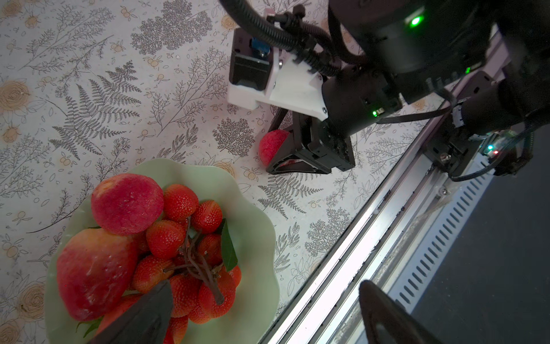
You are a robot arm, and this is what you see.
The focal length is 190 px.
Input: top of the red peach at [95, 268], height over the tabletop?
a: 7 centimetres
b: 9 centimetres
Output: b
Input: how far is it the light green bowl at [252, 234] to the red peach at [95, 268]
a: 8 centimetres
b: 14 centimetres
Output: b
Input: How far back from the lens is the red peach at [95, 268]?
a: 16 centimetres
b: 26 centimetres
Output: a
